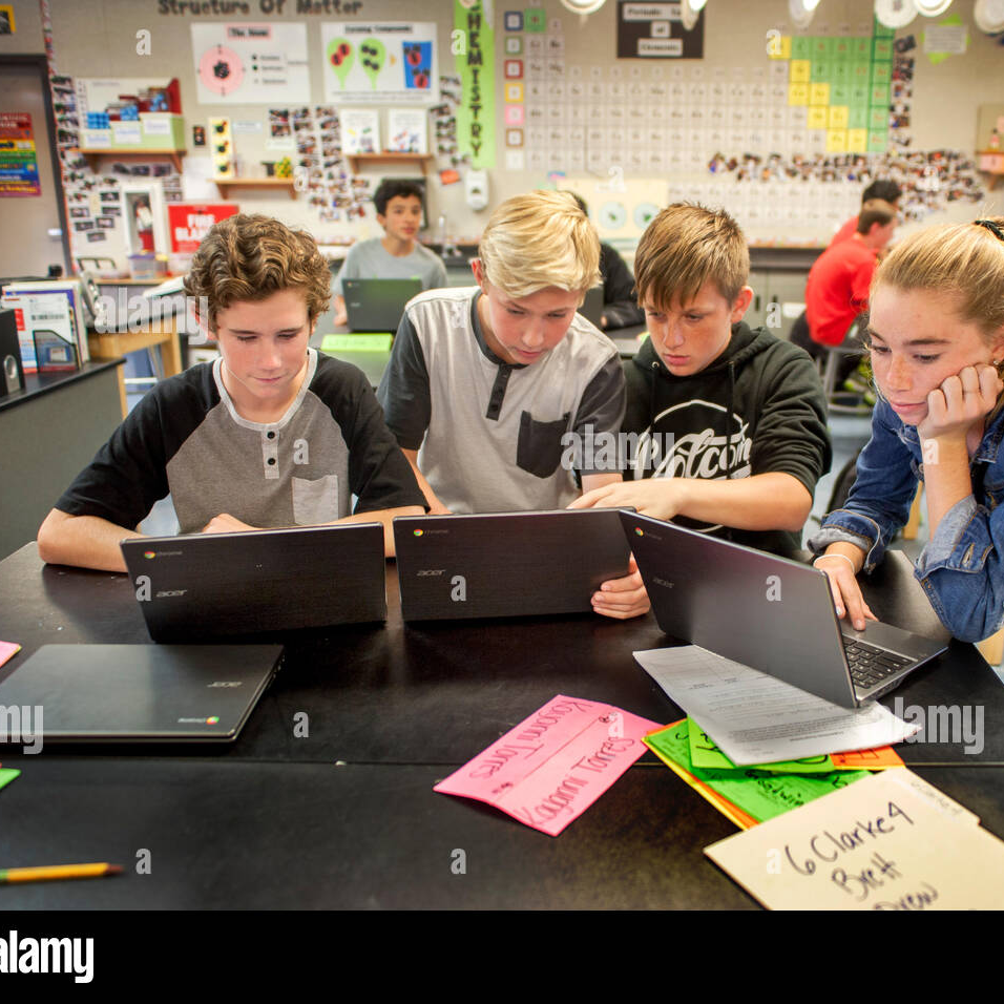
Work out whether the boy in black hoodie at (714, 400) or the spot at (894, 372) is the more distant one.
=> boy in black hoodie at (714, 400)
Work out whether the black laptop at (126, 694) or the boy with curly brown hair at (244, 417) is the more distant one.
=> boy with curly brown hair
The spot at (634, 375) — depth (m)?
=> 1.645
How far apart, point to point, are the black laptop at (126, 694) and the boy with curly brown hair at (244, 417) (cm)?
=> 49.7
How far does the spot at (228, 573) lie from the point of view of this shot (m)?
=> 1.158
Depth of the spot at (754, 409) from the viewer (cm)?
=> 159.0
